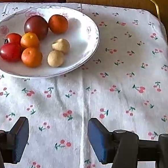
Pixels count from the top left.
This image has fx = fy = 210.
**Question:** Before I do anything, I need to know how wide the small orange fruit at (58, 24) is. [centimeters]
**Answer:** Close to 3.4 cm.

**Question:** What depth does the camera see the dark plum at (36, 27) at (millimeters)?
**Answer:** That's 346 mm.

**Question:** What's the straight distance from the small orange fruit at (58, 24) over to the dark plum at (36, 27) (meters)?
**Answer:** 0.039 m

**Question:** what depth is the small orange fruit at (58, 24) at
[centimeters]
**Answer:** The camera is 35.5 cm from the small orange fruit at (58, 24).

